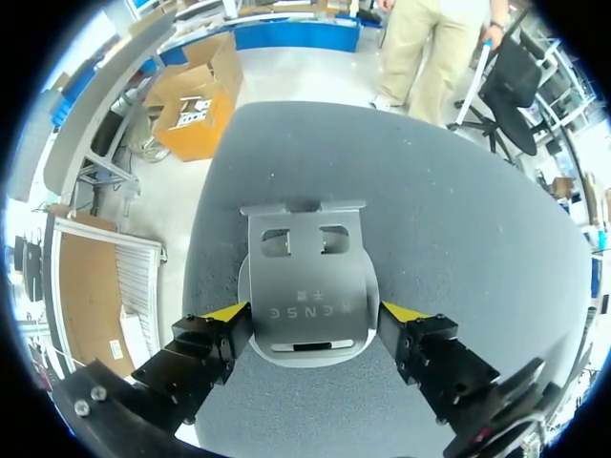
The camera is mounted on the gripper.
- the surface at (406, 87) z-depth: 91 centimetres
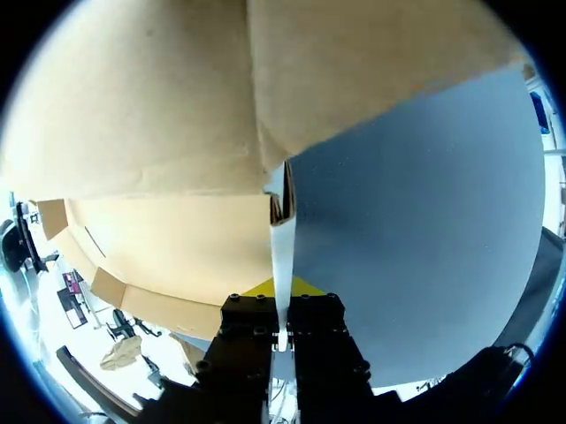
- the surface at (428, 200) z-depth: 13 centimetres
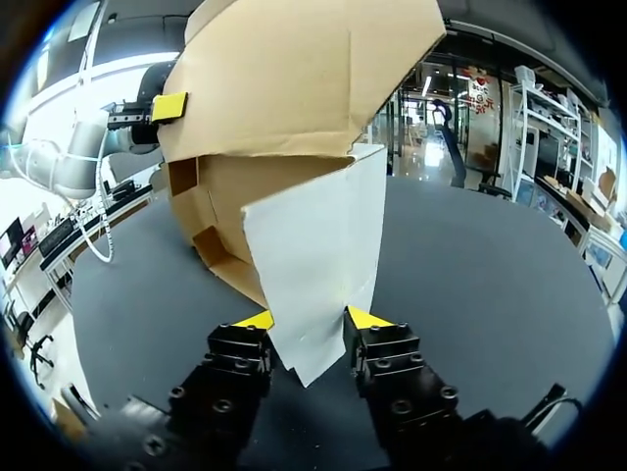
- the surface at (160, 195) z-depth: 137 centimetres
